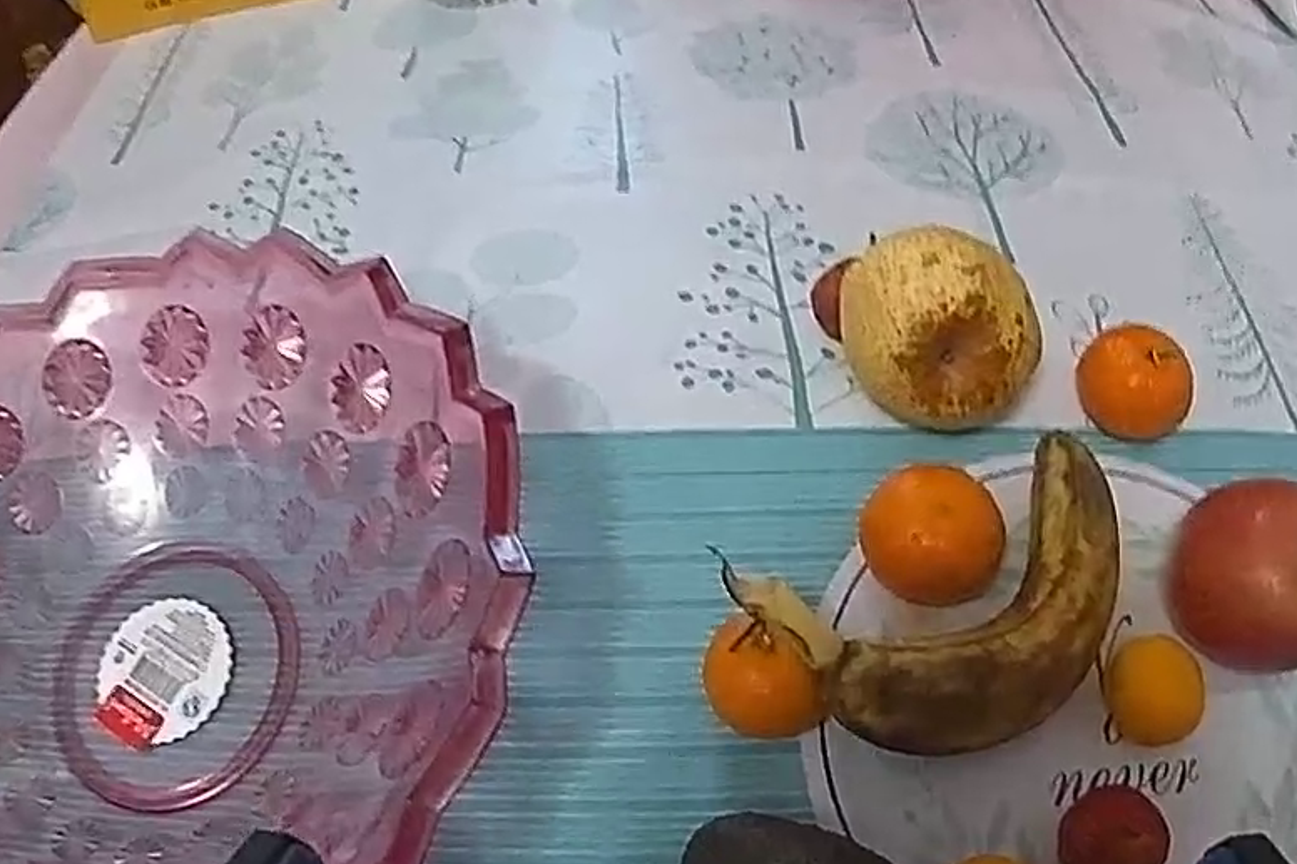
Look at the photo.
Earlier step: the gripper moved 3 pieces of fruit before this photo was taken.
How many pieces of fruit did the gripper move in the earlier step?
3 pieces
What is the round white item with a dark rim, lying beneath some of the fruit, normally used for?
It is normally used for serving or holding food.
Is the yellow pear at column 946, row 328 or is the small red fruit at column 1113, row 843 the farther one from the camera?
Farther: the yellow pear
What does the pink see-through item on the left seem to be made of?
Clear plastic
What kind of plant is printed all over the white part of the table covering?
Trees
